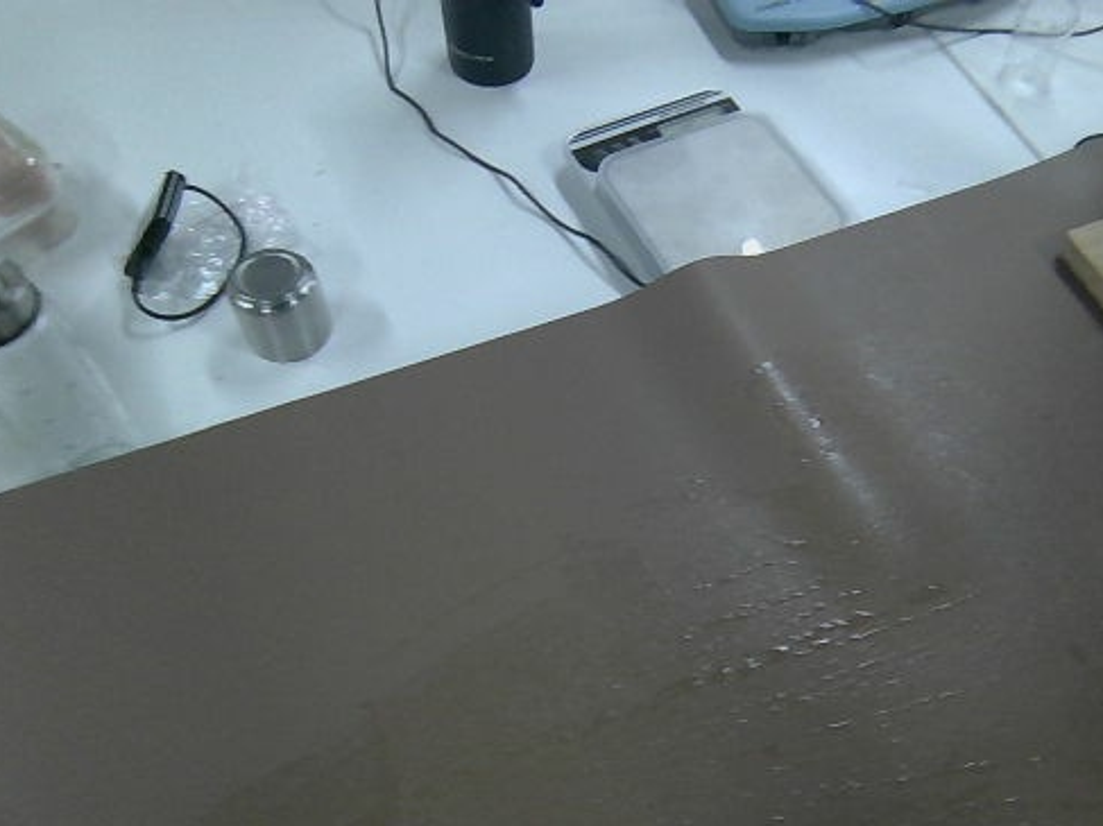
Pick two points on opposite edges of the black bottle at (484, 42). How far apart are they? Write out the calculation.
Physical size ≈ 6.6 cm
Edge pixels: (447, 42), (531, 42)
Size in pixels = 531 - 447 = 84 px
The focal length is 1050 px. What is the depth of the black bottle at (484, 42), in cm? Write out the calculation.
Distance from the camera = focal length · physical size / size in pixels = 1050 · 6.6 / 84 = 82.5 cm
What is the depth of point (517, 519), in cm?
53.6
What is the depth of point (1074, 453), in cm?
57.2
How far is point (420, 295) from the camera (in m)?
0.746
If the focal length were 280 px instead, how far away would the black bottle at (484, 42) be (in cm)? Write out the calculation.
Distance from the camera = focal length · physical size / size in pixels = 280 · 6.6 / 84 = 22.0 cm
